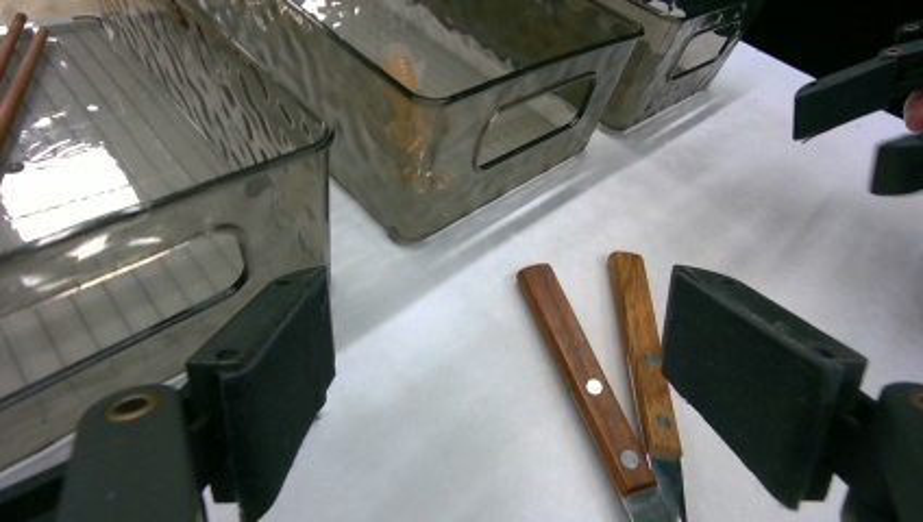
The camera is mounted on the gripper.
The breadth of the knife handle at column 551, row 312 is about 15 mm.
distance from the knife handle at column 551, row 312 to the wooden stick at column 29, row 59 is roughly 294 mm
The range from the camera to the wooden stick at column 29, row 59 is 244 mm.
